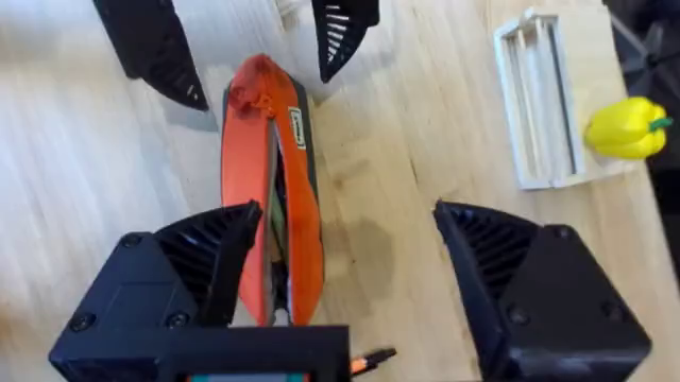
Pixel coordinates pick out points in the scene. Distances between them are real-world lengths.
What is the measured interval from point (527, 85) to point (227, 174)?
348mm

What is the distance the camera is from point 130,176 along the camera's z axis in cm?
34.9

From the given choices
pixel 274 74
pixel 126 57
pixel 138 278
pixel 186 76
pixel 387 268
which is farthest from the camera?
pixel 387 268

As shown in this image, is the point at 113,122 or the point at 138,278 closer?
the point at 138,278

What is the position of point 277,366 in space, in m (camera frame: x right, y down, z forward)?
(-0.016, 0.043, 0.093)

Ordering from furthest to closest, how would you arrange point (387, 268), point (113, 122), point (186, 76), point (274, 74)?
point (387, 268) → point (113, 122) → point (274, 74) → point (186, 76)

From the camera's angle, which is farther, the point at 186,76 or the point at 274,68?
the point at 274,68

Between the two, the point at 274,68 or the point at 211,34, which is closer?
the point at 274,68

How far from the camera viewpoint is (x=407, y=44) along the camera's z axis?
0.427 m

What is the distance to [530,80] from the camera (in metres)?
0.445

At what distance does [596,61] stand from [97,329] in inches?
19.81

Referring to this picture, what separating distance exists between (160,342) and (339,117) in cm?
32.5

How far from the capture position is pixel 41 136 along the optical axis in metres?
0.333

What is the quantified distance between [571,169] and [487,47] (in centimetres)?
16.8

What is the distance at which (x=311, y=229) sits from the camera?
310mm

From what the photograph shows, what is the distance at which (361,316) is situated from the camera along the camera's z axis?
398mm

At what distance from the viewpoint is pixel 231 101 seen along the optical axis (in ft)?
1.068

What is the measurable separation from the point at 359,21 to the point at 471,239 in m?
0.200

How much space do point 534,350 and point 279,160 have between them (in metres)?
0.234

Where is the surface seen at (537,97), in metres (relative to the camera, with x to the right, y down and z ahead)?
(0.219, -0.101, 0.441)

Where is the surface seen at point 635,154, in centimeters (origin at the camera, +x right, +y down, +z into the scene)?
(28.5, -3.1, 37.9)

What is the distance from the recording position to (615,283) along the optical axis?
49.2 cm

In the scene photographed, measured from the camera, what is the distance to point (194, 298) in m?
0.120
